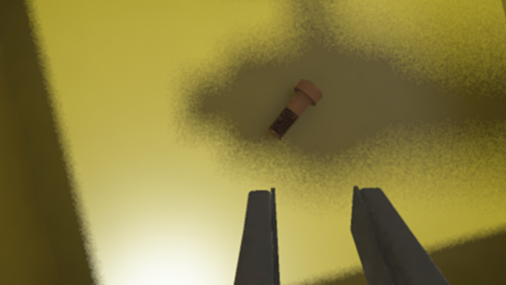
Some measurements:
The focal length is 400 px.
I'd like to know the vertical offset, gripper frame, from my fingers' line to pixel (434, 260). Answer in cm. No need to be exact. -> Should be 8 centimeters down.
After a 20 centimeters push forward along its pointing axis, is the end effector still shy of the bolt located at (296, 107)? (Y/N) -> N
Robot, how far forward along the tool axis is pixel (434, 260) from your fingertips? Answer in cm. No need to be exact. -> I'd say 7 centimeters.
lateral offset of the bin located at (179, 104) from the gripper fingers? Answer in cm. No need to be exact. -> Something like 5 centimeters left.
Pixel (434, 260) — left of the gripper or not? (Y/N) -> N
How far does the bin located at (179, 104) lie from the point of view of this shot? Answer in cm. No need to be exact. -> The camera is 18 centimeters from the bin located at (179, 104).
